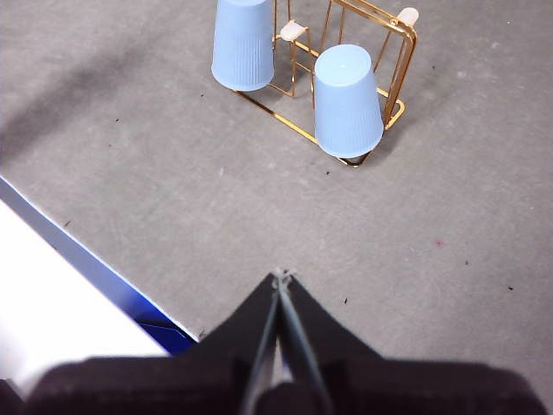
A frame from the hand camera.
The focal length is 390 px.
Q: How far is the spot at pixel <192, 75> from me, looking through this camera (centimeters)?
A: Roughly 57.3 centimeters from the viewpoint.
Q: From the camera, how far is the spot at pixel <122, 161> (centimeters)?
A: The depth is 51.7 centimeters.
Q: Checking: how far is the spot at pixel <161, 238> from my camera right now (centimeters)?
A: Roughly 47.3 centimeters from the viewpoint.
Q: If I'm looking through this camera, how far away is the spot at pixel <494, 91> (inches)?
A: It's about 21.5 inches away.
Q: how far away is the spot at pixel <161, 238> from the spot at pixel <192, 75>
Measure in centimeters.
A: 25.0 centimeters or so.
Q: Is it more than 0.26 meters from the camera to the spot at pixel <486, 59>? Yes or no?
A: yes
